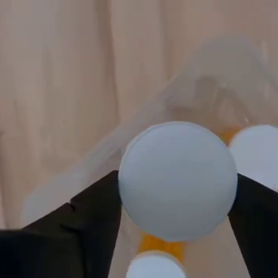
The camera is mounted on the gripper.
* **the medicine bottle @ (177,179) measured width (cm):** 4.4
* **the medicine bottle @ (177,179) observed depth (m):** 0.093
